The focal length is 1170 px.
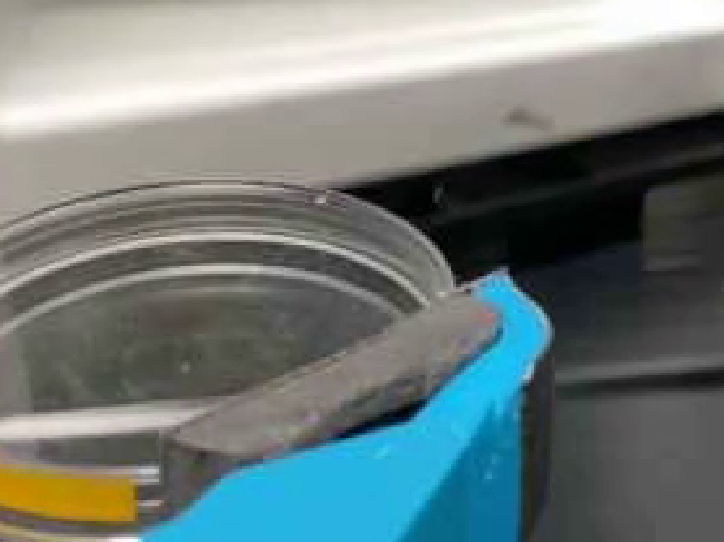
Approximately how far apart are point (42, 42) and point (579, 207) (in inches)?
7.00

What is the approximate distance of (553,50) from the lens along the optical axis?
38.1 centimetres

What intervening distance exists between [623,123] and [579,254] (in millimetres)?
51

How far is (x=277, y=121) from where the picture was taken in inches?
13.01

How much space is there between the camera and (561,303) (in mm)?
369

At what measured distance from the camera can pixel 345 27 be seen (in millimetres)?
390

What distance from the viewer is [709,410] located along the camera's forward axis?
0.310 meters

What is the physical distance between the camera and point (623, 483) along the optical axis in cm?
28.2

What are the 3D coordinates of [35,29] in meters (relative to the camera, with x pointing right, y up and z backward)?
(-0.100, 0.074, -0.373)

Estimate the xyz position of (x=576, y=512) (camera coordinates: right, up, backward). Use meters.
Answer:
(0.050, -0.056, -0.273)

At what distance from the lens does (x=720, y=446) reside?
11.58 inches

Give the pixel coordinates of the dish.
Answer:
[144,334]

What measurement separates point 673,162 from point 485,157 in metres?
0.080

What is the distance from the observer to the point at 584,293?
0.374 meters
